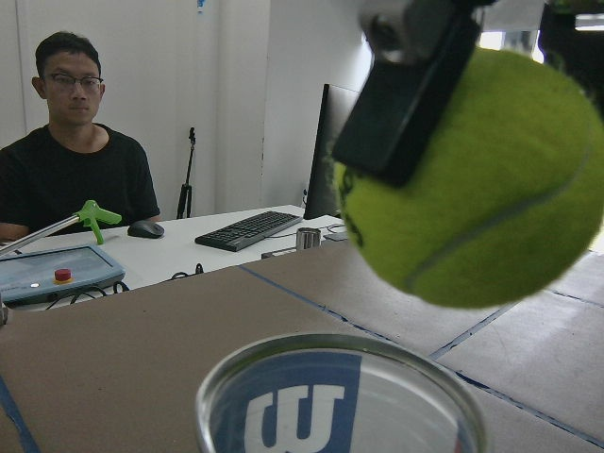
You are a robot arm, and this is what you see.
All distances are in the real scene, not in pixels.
[request] How far apart, point to point, are the point at <25, 239> and the point at <154, 364>? No need to be exact.
[reply] 0.67 metres
[request] The point at <25, 239> is less than 1.6 metres from camera, true? Return a boolean.
[reply] true
[request] How far is the point at <551, 308> from where the picture was taken? No need to be exact.
[reply] 0.73 metres
[request] Find the distance between the point at <73, 142> and the camera. No need to be exact.
[reply] 1.27 metres
[request] What's the camera's distance to the point at <71, 220>? No need to be exact.
[reply] 1.08 metres
